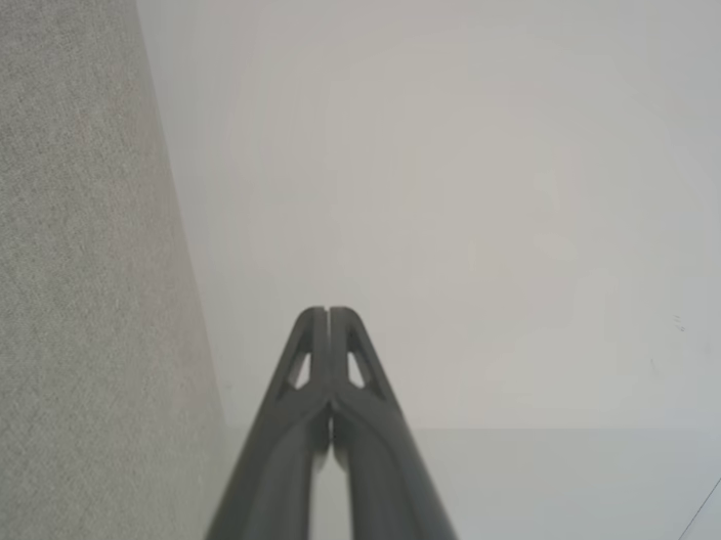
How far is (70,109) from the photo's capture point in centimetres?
21.7

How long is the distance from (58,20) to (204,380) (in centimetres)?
30.6

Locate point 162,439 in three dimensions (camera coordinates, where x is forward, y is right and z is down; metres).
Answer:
(0.326, -0.129, 0.110)

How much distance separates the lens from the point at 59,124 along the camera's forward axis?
0.685 ft

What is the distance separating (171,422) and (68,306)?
15.4 centimetres

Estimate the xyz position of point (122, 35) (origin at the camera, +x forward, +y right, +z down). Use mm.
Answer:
(270, -136, -134)

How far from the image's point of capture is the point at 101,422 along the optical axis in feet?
0.81

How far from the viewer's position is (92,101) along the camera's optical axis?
236mm

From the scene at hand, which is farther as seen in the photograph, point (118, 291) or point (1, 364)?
point (118, 291)

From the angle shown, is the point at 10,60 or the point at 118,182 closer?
the point at 10,60

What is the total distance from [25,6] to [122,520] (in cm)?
25.5

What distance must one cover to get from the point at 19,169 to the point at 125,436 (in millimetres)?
157

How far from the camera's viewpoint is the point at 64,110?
212 millimetres

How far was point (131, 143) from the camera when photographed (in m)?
0.28

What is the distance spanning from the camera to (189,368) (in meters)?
0.39

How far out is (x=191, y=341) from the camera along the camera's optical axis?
15.46 inches
